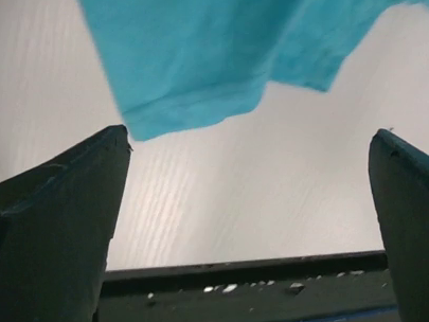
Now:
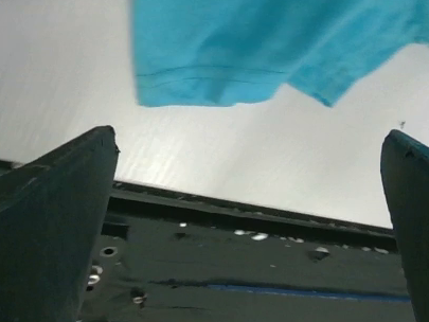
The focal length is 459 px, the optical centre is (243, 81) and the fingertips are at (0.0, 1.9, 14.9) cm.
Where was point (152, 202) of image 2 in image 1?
[118, 279]
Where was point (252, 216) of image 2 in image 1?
[220, 269]
